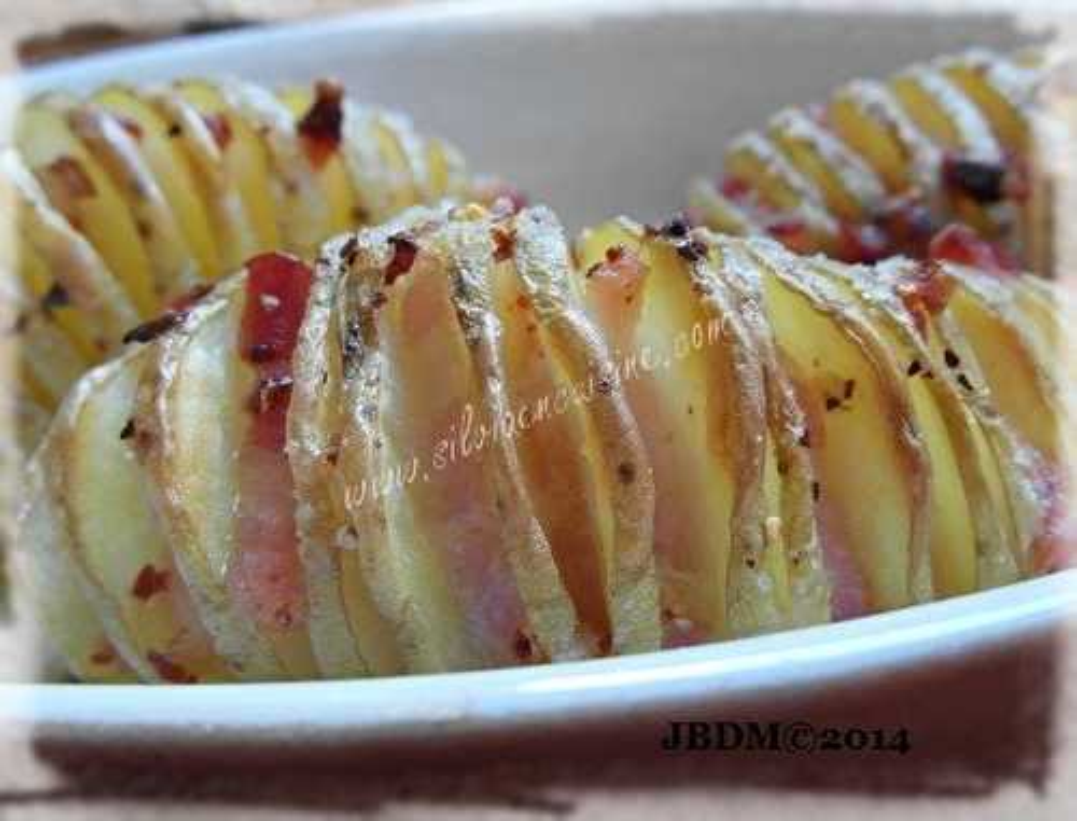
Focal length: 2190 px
Prompt: i need the depth for the bacon piece at (263, 449)
Response: 220 millimetres.

Prompt: Distance between the bacon piece at (263, 449) and the potato slice at (586, 434) please
Response: 33 millimetres.

Prompt: Is pixel (63, 608) farther from the camera than pixel (298, 132)? (yes/no)
Response: No.

Prompt: Pixel (24, 604) is how far from the camera?
Response: 233 millimetres.

Prompt: Which of pixel (18, 179) and the potato slice at (586, 434) is the camera farther from?
Response: Pixel (18, 179).

Prompt: Depth reading at the hasselback potato at (539, 455)?
Response: 214 millimetres.

Prompt: How far off is the hasselback potato at (539, 455) from pixel (63, 608)?
Response: 56 millimetres.

